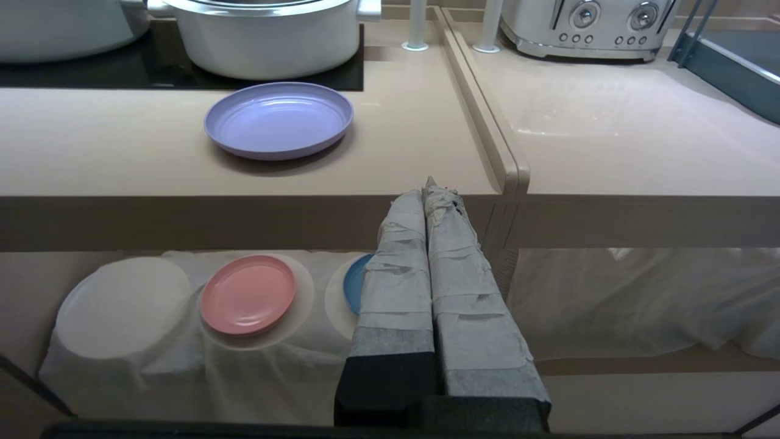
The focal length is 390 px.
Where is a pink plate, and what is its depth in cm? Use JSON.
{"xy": [248, 294], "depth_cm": 82.9}
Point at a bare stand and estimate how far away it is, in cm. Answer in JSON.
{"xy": [121, 306], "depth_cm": 80.7}
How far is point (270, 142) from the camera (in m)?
0.519
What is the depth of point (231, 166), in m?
0.480
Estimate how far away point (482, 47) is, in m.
0.803
